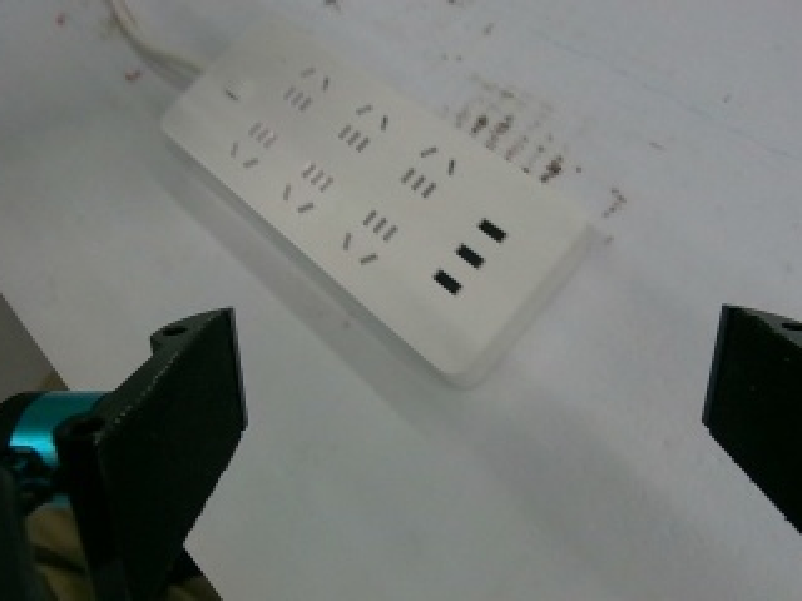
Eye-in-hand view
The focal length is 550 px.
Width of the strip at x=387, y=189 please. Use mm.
85 mm
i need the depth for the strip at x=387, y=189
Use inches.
It's 9.4 in away.
